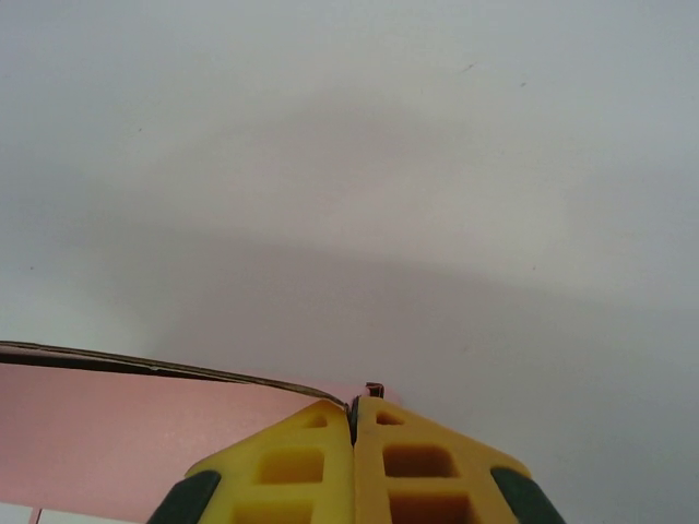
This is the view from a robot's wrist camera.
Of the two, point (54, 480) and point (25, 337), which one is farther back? point (25, 337)
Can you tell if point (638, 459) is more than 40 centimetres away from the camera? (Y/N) N
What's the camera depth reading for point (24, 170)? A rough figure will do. around 33 centimetres
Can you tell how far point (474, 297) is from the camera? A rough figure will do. around 23 centimetres
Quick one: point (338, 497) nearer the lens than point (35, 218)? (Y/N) Y
